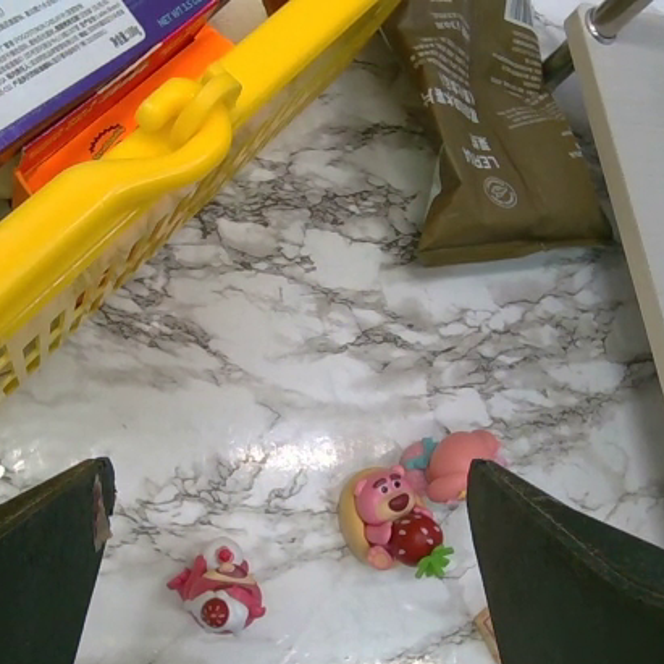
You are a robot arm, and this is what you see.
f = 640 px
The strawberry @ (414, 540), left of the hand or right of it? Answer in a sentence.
The strawberry @ (414, 540) is positioned to the gripper's right.
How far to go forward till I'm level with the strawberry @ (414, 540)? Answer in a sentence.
Along where the gripper points, the separation between its tips and the strawberry @ (414, 540) is 0.083 m.
